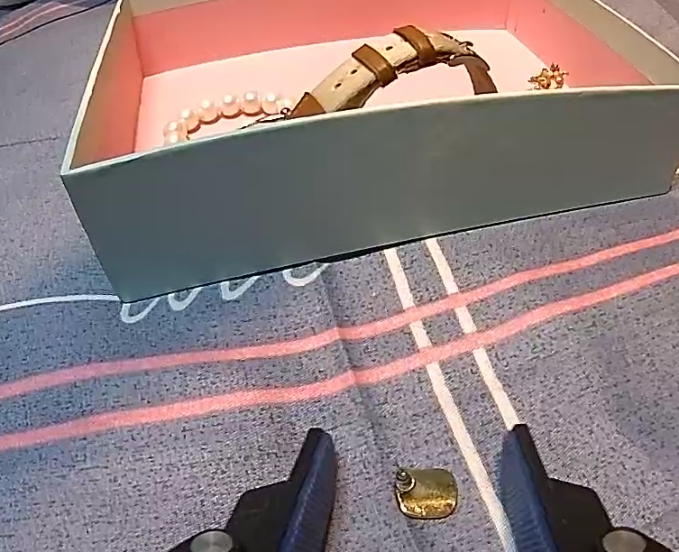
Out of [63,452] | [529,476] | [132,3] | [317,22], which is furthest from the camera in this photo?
[317,22]

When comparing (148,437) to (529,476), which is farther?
(148,437)

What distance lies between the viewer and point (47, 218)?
0.599 ft

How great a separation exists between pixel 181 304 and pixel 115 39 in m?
0.113

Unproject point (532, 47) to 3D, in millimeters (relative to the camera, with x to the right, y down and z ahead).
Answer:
(95, -119, 254)

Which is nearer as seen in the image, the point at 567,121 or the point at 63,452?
the point at 63,452

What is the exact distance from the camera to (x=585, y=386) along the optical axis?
0.130 metres

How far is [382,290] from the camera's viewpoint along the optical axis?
0.159 m

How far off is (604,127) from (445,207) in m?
0.055

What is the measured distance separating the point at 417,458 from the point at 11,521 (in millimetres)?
102

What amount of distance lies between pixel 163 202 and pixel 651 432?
136 mm

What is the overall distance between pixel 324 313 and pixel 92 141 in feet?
0.278

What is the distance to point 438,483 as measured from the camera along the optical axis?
0.116 metres

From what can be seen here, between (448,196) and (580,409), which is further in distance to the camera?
(448,196)

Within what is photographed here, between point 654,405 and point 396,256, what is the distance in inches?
3.37

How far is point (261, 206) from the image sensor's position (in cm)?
14.5

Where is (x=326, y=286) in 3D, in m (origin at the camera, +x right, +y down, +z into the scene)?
(-0.004, 0.003, 0.160)

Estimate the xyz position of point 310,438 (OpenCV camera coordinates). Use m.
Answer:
(-0.007, 0.035, 0.117)

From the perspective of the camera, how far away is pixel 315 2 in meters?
0.245

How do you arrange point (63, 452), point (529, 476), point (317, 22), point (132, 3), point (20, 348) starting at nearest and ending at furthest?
1. point (529, 476)
2. point (63, 452)
3. point (20, 348)
4. point (132, 3)
5. point (317, 22)

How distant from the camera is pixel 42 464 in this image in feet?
0.393

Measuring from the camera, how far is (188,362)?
14.1 centimetres

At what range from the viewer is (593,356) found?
136 mm
